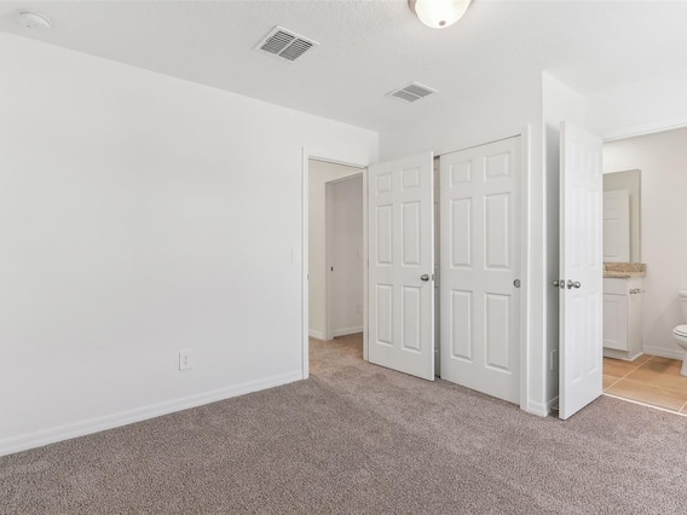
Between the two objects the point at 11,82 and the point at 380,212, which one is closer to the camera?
the point at 11,82

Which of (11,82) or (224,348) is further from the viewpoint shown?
(224,348)

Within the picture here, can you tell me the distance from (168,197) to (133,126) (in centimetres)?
50

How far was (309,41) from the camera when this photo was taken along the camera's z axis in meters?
2.23

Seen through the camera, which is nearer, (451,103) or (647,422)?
(647,422)

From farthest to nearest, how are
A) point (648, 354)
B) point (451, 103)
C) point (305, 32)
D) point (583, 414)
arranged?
point (648, 354) → point (451, 103) → point (583, 414) → point (305, 32)

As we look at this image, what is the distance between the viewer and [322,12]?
1.96 m

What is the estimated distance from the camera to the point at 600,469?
1944 millimetres

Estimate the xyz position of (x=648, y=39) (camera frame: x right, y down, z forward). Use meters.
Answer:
(1.76, -1.26, 2.18)

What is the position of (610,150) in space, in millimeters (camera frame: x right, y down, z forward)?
(3027, -1215, 4287)

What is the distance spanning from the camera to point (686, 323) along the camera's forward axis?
12.3 feet

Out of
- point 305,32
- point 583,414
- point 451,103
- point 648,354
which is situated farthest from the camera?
point 648,354

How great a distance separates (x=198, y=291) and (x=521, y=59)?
271 centimetres

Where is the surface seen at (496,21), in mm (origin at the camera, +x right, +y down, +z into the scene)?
(816, -1260, 2015)

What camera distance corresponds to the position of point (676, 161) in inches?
152

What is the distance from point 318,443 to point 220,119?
2.39 meters

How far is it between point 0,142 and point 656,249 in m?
5.60

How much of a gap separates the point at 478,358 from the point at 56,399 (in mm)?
2904

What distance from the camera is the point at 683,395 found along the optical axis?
9.59ft

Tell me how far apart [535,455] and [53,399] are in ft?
9.19

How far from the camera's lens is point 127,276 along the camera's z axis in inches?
98.5

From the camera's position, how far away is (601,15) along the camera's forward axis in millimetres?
1963

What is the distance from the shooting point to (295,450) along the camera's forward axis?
2155mm
